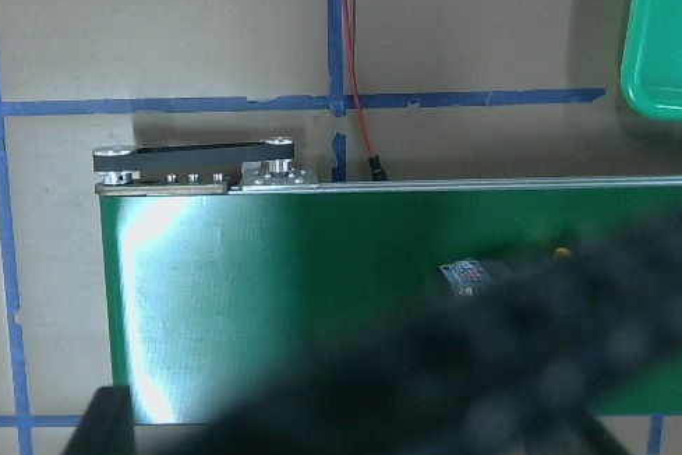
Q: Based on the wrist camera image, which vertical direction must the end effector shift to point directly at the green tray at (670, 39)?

Looks like up.

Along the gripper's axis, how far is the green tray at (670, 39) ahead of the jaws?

Something like 0.294 metres.

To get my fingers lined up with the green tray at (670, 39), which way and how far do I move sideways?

0.255 metres to the right or so.

